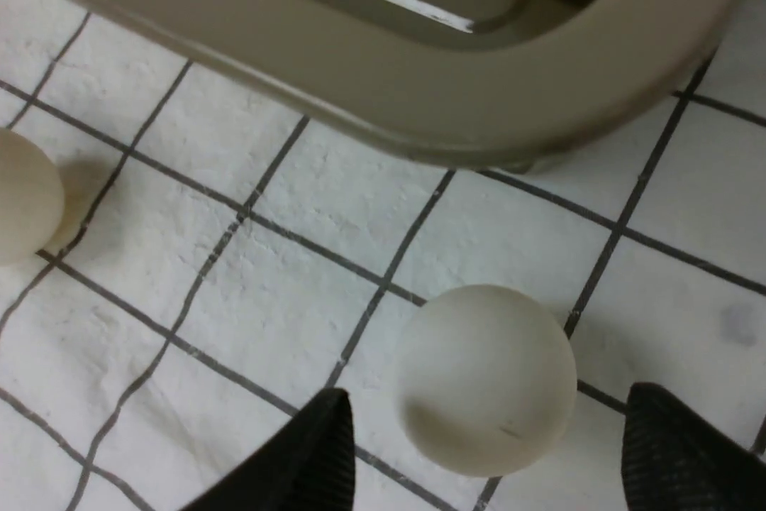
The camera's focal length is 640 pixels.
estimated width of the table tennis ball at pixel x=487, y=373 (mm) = 37
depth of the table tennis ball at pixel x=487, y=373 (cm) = 12.3
